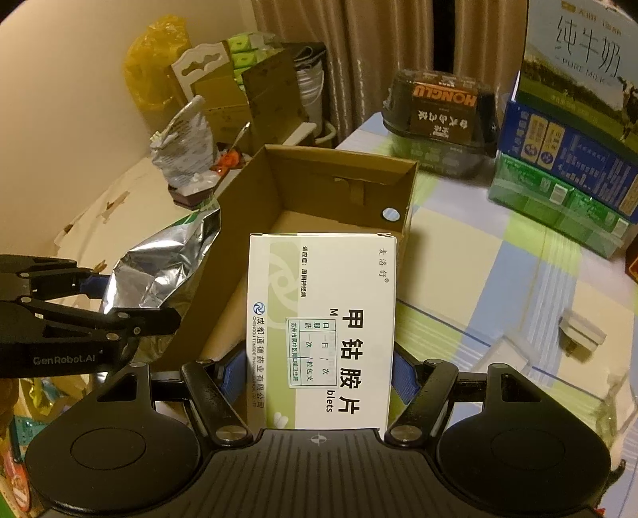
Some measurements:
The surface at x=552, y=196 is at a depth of 34.0 cm.
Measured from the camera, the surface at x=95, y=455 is 3.9 cm away.
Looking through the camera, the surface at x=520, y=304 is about 32.9 cm away.
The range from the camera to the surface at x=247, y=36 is 93.1 cm.
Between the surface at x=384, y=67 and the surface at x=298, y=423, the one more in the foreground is the surface at x=298, y=423.
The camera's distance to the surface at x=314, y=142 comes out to 137.6 cm.
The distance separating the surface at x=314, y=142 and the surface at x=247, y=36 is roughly 63.3 cm.
